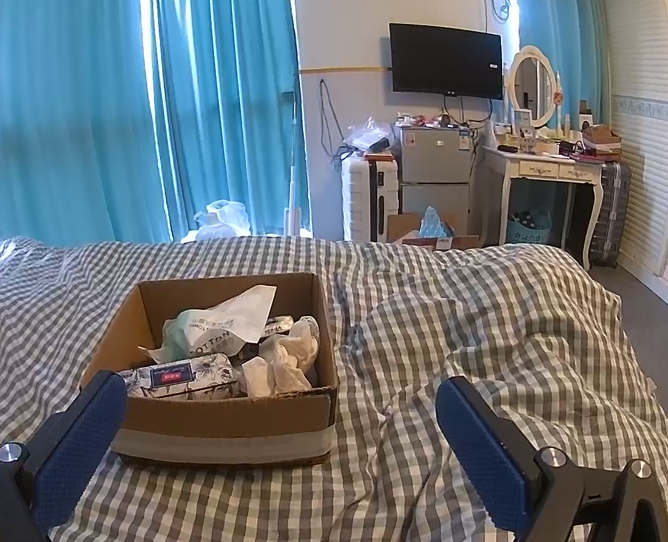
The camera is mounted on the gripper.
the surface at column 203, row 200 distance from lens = 239.1 cm
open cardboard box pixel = column 224, row 432
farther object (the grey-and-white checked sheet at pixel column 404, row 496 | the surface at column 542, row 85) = The surface at column 542, row 85
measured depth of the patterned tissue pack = 29.3 cm
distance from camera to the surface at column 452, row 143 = 185.3 cm
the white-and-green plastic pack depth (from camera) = 34.0 cm
